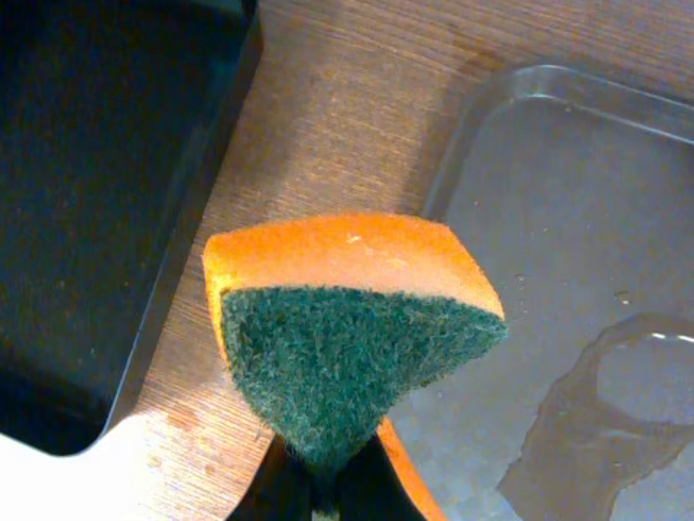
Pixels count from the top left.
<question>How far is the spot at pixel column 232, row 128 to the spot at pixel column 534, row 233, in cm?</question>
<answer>The distance is about 18.1 centimetres.</answer>
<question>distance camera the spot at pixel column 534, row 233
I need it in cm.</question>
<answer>26.1 centimetres, roughly.</answer>
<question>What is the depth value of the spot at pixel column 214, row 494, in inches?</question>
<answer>Approximately 10.2 inches.</answer>
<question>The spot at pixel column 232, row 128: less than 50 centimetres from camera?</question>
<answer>yes</answer>
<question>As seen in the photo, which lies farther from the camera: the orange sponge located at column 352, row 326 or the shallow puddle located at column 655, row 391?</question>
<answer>Looks like the shallow puddle.</answer>
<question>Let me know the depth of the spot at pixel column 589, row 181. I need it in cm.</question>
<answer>Depth: 26.2 centimetres.</answer>
